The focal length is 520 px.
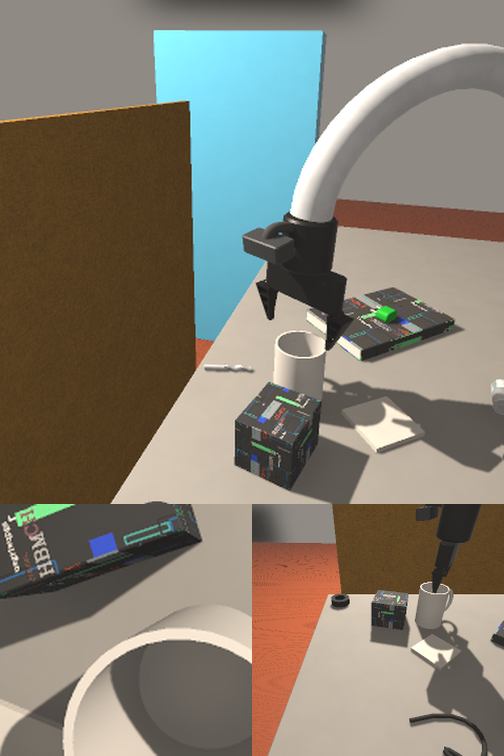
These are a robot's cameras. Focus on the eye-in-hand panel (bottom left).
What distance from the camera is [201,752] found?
0.232 m

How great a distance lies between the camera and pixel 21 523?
0.579 feet

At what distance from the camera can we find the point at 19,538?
17.7 centimetres

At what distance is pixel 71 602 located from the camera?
0.814ft
